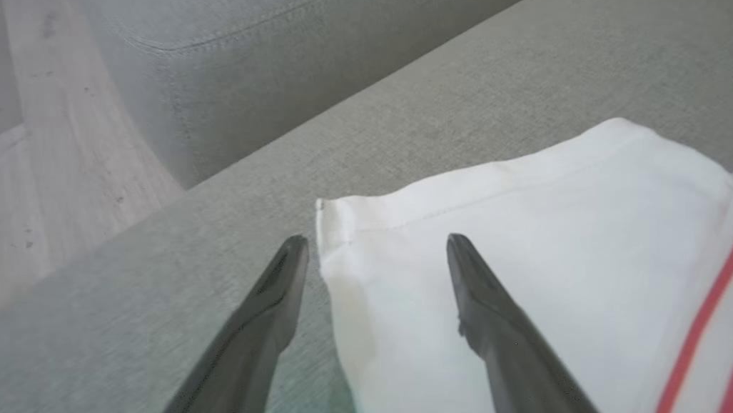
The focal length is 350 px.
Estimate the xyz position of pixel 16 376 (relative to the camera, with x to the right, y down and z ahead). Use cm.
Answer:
(-12.7, 6.2, 12.1)

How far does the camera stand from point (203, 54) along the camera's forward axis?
0.286 m

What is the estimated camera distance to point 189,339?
117mm

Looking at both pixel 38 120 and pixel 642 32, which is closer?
pixel 642 32

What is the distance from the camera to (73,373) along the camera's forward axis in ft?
0.388

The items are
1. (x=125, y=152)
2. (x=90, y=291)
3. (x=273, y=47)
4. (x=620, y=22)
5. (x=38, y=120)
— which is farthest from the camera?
(x=38, y=120)

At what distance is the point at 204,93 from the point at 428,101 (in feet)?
0.691

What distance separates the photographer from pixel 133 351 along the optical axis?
0.119 metres

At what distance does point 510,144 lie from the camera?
0.501 feet

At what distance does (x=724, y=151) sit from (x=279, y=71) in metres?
0.301

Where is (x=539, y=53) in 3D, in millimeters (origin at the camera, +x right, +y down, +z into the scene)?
(95, -84, 189)

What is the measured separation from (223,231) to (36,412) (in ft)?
0.282

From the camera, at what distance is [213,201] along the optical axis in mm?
158

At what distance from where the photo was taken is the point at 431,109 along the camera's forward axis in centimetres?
17.3

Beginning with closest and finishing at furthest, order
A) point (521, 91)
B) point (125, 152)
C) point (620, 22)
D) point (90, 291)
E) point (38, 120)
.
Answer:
point (90, 291) < point (521, 91) < point (620, 22) < point (125, 152) < point (38, 120)

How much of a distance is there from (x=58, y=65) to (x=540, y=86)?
1.082m

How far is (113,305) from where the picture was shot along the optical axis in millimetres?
133

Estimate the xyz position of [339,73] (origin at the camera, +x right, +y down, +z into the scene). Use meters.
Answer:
(-0.025, -0.127, 0.337)

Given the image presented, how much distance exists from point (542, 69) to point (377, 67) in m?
0.203

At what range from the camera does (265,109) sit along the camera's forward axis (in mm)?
320

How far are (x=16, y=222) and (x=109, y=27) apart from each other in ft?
1.675

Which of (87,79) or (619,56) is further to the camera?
(87,79)
